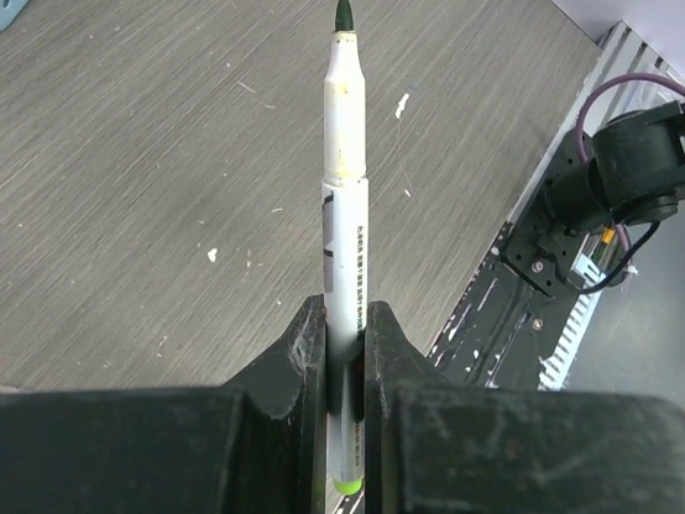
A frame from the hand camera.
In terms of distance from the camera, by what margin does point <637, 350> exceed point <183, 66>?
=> 89 millimeters behind.
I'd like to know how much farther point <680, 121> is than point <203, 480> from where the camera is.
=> My estimate is 321 millimeters.
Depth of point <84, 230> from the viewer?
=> I'd say 347 millimeters.
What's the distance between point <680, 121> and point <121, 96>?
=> Around 433 millimeters.
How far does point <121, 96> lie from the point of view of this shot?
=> It's about 379 millimeters away.
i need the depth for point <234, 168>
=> 397 millimeters.
